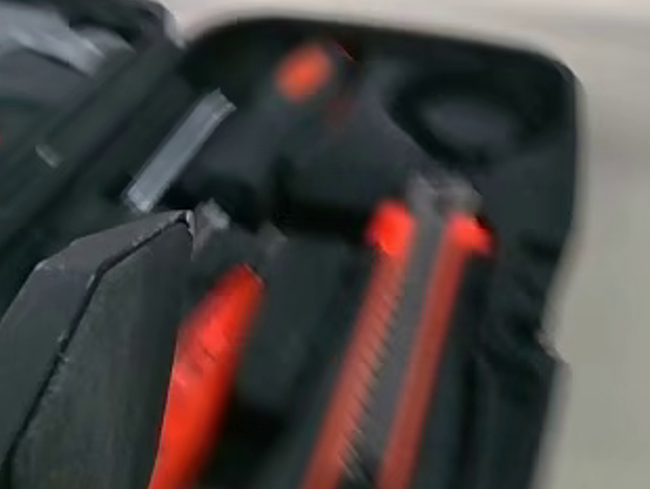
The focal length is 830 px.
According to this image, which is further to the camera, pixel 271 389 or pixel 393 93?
pixel 393 93

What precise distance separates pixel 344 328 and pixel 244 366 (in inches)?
1.02

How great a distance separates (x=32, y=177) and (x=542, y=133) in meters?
0.15

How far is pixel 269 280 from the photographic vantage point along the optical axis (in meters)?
0.21

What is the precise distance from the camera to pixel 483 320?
190 millimetres

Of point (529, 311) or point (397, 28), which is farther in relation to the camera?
point (397, 28)

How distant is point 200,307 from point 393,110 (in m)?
0.10

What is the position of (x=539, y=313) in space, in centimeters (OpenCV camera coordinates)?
(4.9, 1.6, 18.5)

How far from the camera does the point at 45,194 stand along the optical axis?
0.23 m

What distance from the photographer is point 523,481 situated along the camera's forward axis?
155 mm

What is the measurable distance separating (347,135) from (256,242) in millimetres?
52

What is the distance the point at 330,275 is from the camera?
0.21 meters

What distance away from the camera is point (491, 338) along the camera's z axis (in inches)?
7.17

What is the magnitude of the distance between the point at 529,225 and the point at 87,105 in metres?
0.14

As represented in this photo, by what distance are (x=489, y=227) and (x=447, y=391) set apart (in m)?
0.05

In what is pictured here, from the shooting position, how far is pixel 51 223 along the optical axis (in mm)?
228

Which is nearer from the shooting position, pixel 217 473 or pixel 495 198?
pixel 217 473

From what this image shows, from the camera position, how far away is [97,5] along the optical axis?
0.32m

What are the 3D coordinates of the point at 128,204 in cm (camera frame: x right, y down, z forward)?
(-5.4, -1.1, 23.7)

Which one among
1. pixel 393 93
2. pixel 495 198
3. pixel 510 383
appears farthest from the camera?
pixel 393 93

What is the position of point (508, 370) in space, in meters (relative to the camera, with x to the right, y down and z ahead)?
(0.039, 0.027, 0.177)

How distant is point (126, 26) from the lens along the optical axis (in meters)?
0.32

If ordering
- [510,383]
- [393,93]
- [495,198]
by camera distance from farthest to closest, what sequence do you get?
[393,93] → [495,198] → [510,383]
